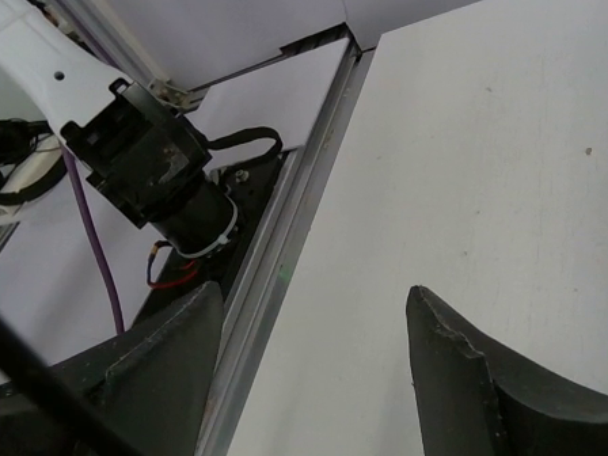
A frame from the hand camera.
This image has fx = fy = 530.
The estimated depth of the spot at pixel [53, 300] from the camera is 0.58 meters.
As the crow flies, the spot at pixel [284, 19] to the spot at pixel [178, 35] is 0.16 meters.
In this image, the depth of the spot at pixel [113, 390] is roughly 0.08 meters.
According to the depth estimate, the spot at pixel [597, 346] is 0.25 meters from the camera.
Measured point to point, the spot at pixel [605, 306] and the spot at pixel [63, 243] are 0.60 meters apart.
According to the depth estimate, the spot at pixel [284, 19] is 0.65 meters from the camera.
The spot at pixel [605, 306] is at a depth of 0.26 meters.
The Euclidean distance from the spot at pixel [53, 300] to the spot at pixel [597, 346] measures 0.53 meters.
